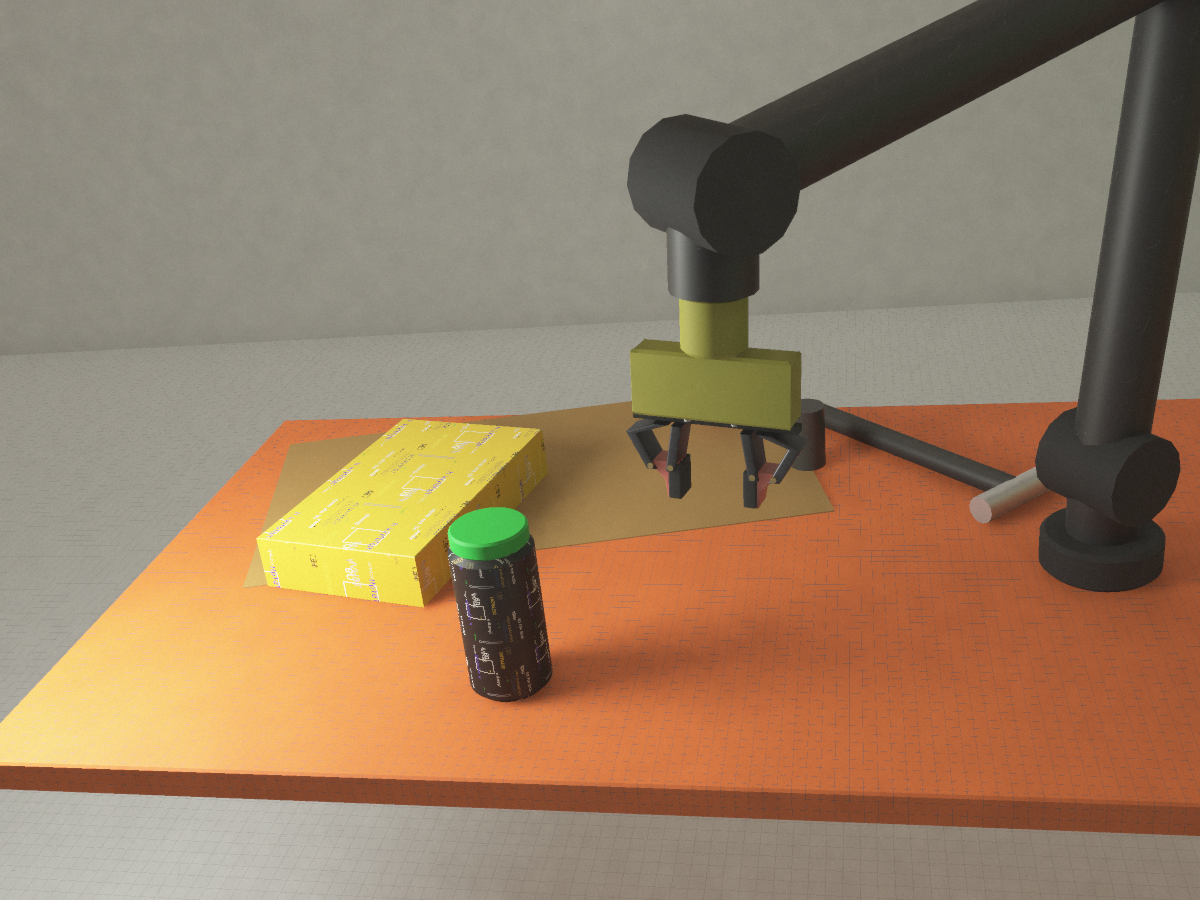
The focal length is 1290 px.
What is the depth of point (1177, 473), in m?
1.087
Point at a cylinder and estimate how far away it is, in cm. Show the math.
Pixel: (816, 436)
Edges: (808, 399), (808, 470)
Size in the image = 470 - 399 = 71 px
True size ≈ 7.5 cm
Distance = focal length * true size / size in the image = 1290 * 7.5 / 71 = 136.3 cm
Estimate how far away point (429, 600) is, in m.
1.204
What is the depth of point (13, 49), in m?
3.701
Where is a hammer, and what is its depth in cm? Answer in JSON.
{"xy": [945, 463], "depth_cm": 131.3}
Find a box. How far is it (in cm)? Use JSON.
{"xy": [400, 510], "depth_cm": 126.1}
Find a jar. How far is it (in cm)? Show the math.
Pixel: (499, 603)
Edges: (485, 508), (512, 700)
Size in the image = sqrt((512 - 485)^2 + (700 - 508)^2) = 194 px
True size ≈ 15.7 cm
Distance = focal length * true size / size in the image = 1290 * 15.7 / 194 = 104.4 cm
